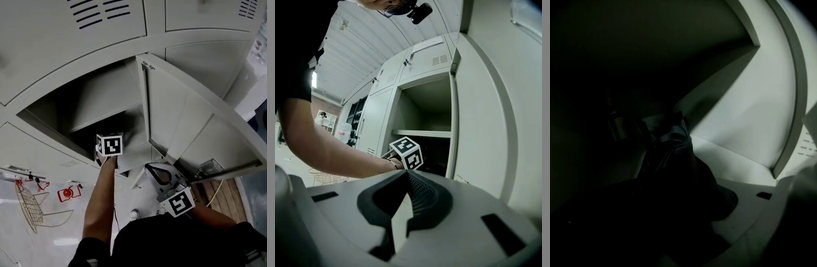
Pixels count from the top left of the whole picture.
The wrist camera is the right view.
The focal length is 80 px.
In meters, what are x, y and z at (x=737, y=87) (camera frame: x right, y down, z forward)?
(0.097, -0.078, 0.115)

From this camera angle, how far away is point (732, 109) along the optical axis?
0.460 ft

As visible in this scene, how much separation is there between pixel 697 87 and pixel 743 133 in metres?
0.145

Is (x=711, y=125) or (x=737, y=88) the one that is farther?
(x=711, y=125)

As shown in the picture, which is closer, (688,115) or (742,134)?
(742,134)

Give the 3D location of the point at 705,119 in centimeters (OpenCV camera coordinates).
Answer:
(5.8, -3.6, 20.4)

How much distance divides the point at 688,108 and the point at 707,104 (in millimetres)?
71

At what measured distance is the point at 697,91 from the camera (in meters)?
0.186

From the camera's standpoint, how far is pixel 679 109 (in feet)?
0.897

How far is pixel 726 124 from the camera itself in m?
0.163

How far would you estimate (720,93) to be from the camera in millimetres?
145

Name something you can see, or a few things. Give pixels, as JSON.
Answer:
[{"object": "dark folded umbrella", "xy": [673, 150]}, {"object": "compartment floor", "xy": [737, 161]}]

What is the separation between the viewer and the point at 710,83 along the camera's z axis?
0.152 metres

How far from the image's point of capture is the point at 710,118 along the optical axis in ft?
0.626

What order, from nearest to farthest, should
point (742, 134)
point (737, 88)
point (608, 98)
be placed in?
point (737, 88) → point (742, 134) → point (608, 98)

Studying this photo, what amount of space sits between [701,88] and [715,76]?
1.78 inches

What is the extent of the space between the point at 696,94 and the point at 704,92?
0.089 feet

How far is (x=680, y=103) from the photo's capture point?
25.9 centimetres
